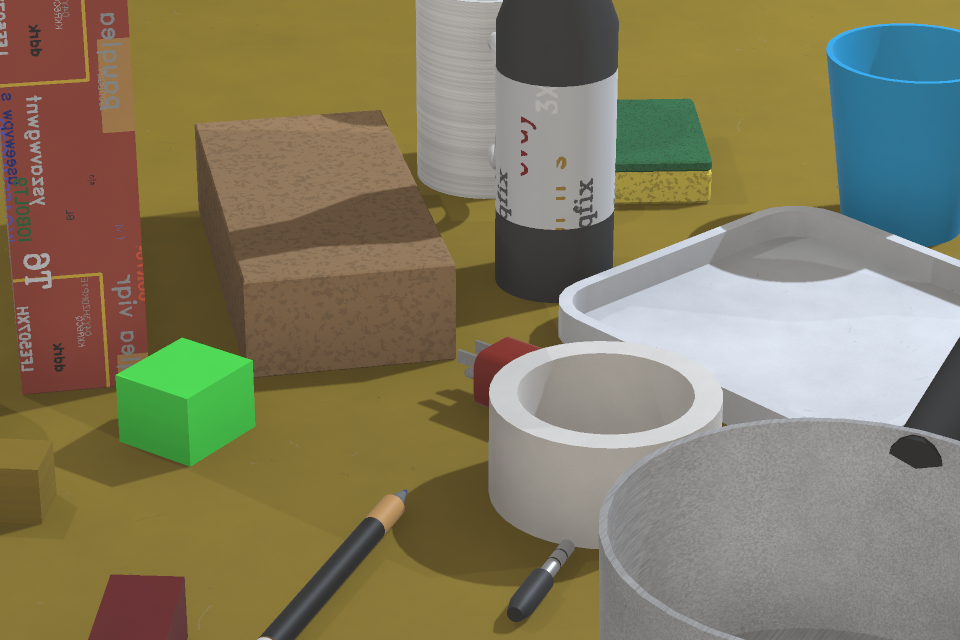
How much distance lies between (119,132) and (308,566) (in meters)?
0.226

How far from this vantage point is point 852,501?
1.027 m

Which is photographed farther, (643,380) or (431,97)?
(431,97)

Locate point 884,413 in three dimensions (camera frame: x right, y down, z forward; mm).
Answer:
(185, 43, 1219)

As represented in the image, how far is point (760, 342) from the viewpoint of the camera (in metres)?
1.285

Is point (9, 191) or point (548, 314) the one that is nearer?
point (9, 191)

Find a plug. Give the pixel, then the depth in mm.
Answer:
(538, 584), 1071 mm

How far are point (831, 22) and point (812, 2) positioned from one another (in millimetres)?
40

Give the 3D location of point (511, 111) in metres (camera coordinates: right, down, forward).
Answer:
(0.015, -0.102, 1.298)

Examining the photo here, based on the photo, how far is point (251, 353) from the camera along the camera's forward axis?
125.0cm

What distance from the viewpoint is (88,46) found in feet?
3.851

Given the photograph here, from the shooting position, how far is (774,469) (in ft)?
3.353

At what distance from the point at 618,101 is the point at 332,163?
0.219 m

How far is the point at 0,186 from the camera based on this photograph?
146.6 cm

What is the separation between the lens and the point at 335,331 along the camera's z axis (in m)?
1.254

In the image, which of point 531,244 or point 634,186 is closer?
point 531,244

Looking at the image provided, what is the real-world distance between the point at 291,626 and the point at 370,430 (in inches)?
7.17

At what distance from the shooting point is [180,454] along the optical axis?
1.179m
